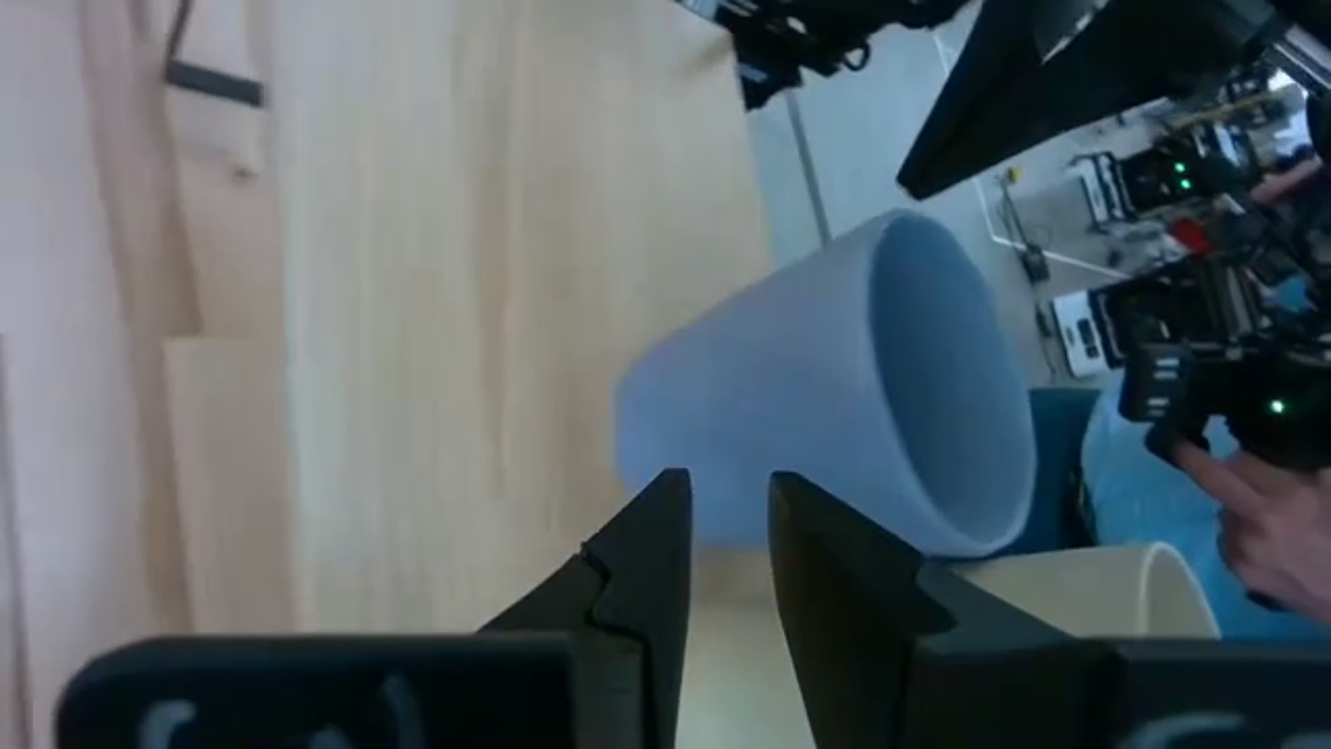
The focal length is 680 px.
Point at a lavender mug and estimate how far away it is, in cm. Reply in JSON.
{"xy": [832, 396], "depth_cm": 14.9}
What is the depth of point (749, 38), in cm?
63.4
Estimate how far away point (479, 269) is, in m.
0.193
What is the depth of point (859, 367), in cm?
14.2
